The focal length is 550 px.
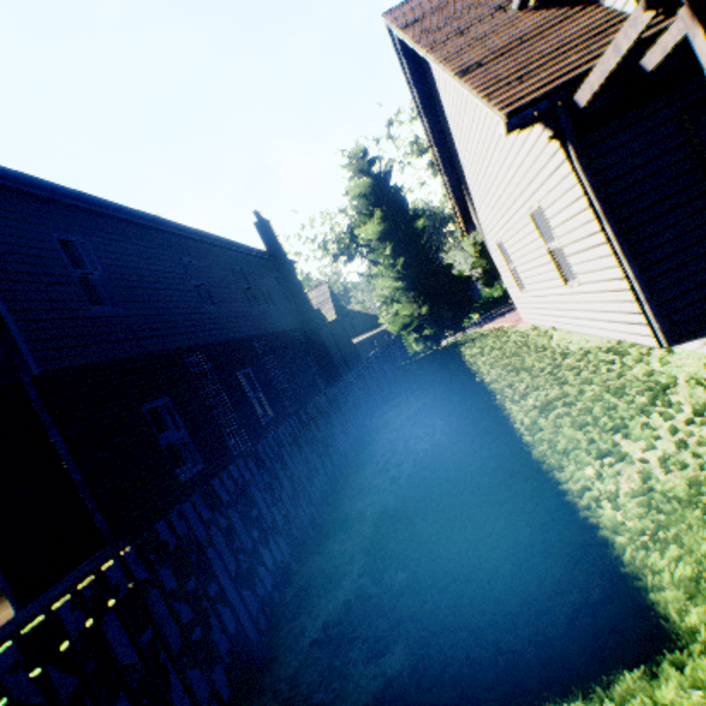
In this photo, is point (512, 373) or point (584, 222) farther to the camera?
point (512, 373)

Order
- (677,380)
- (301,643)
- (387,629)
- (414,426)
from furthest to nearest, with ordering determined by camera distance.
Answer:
(414,426), (677,380), (301,643), (387,629)

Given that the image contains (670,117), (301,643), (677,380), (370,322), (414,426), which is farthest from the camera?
(370,322)

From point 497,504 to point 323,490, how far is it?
11.0ft

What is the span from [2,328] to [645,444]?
26.9ft

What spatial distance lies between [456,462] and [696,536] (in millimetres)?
3438

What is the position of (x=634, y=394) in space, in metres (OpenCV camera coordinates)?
(2.96, 0.43, 5.64)

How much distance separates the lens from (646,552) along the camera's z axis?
3.14 meters

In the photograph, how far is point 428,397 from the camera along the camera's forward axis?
11215 millimetres

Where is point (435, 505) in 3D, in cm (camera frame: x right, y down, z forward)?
(81, 148, 530)

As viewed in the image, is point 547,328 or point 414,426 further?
point 547,328

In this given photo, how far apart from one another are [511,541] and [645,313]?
4233 mm

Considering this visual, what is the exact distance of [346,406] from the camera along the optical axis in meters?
11.0

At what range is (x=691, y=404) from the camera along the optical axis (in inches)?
171

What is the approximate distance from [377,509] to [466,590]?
2.82 m

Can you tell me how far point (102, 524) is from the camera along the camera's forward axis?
801 cm

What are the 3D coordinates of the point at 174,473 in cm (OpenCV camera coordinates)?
(-322, 218, 1014)

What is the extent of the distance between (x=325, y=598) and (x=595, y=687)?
2.88 m

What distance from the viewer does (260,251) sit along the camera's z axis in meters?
22.1

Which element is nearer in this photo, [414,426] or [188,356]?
[414,426]

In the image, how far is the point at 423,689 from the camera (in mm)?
3053

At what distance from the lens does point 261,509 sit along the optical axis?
5491 millimetres

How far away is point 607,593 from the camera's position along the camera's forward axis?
9.59ft
